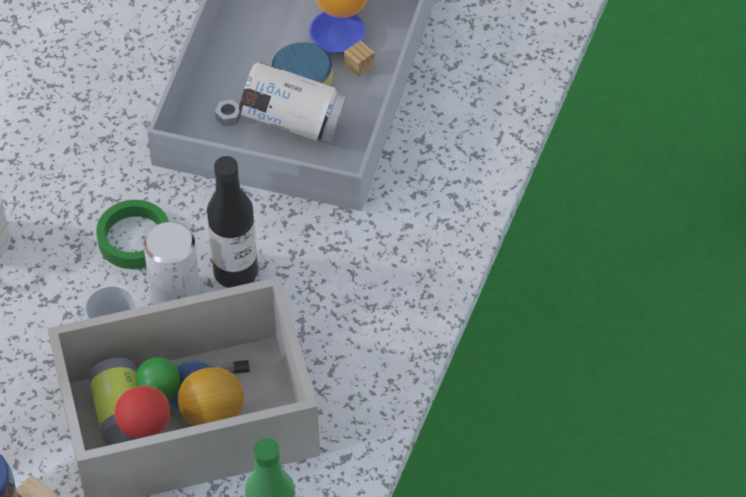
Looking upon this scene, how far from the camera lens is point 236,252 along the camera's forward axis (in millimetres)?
3220

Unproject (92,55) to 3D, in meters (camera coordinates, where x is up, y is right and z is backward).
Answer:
(0.274, -0.399, -3.520)

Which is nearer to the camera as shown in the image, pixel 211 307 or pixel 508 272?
pixel 211 307

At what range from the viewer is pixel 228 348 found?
10.591 ft

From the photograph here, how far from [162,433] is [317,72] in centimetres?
66.4

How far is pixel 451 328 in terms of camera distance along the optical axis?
10.654 ft

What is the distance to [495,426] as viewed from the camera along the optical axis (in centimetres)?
392.2

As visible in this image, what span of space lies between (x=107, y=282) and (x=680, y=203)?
124.2 cm

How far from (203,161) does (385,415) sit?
45.7cm

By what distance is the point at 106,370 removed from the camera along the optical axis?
3138mm

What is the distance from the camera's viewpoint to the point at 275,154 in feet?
11.192

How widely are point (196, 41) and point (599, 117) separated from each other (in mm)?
1031

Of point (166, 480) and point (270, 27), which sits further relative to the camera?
point (270, 27)

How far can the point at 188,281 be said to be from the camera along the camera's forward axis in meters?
3.214

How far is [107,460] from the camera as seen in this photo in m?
3.012

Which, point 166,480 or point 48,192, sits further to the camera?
point 48,192

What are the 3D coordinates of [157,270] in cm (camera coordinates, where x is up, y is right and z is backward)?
(-2.8, -27.7, -318.6)
